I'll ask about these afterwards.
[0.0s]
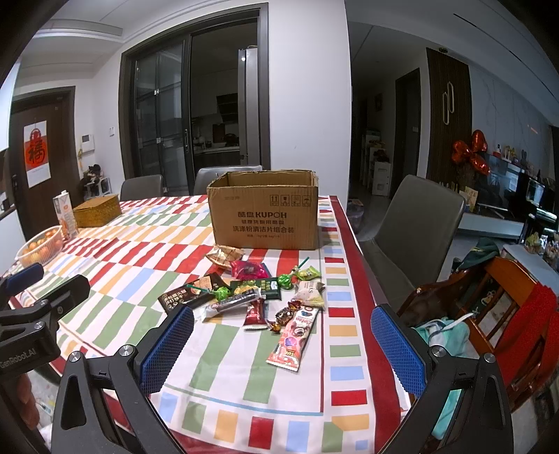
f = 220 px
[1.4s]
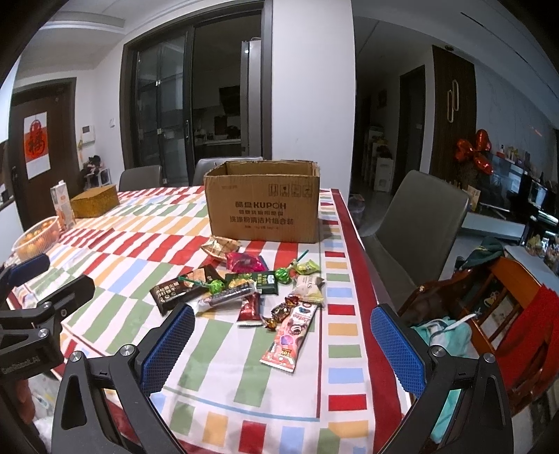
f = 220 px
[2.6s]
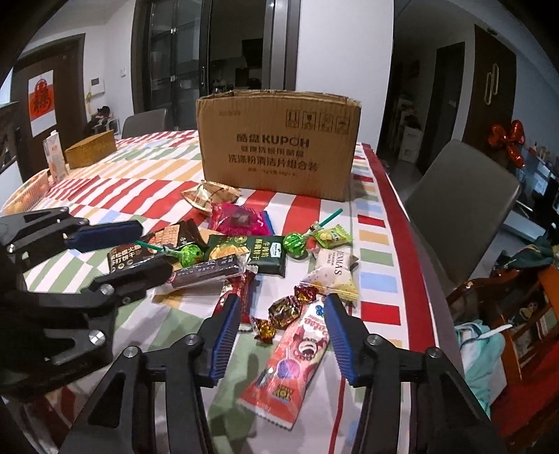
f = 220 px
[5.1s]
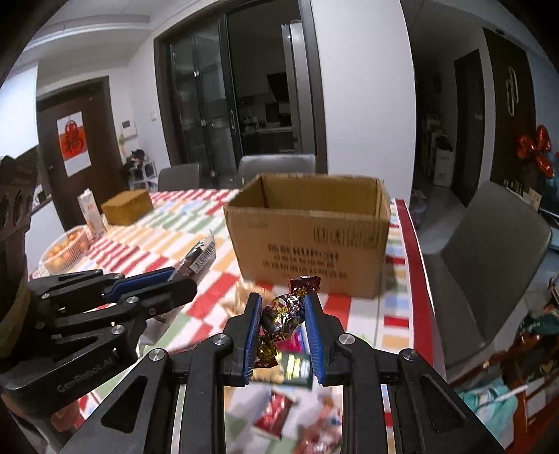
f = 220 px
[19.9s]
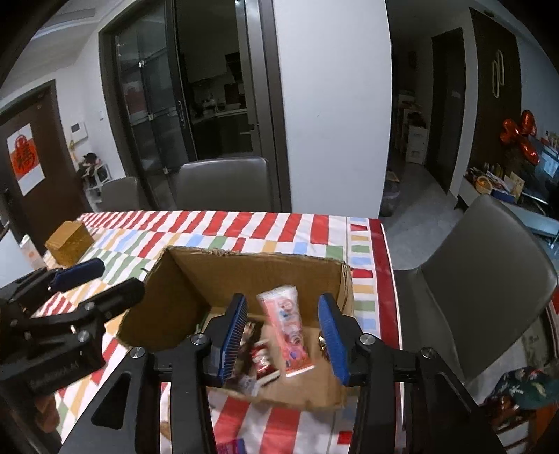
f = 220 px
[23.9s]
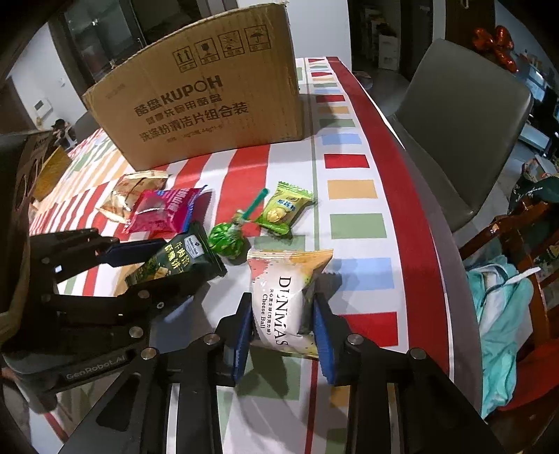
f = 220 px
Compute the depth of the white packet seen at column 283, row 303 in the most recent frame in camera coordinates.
10 cm

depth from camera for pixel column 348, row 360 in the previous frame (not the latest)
7 cm

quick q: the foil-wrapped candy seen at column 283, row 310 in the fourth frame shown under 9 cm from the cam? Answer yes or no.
no

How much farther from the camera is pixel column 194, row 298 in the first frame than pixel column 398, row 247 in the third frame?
8 cm

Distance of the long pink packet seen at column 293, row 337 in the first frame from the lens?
26 cm

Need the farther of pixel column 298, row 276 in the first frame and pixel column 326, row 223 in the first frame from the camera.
pixel column 326, row 223 in the first frame

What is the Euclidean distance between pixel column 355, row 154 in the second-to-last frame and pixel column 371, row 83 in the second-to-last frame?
44 cm

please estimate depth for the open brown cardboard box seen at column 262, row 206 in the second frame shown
42 cm

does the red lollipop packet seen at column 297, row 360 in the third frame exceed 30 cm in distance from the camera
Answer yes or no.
no

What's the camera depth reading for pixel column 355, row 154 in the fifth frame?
112 cm

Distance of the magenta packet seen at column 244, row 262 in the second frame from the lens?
37 cm

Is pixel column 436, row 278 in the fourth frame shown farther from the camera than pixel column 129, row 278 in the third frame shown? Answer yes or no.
yes

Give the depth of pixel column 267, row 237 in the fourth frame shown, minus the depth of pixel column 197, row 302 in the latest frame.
16 cm

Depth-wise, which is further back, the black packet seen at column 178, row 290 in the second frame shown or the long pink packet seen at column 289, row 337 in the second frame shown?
the black packet

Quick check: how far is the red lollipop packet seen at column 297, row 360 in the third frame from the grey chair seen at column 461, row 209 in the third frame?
65 cm

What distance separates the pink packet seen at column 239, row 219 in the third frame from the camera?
24 cm

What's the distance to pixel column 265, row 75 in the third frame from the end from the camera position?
277 cm

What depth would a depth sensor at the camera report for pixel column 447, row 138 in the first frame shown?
174 cm

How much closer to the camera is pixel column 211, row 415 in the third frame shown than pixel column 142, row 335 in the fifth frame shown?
10 cm

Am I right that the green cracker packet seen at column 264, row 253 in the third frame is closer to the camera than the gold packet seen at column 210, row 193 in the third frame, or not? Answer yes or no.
yes

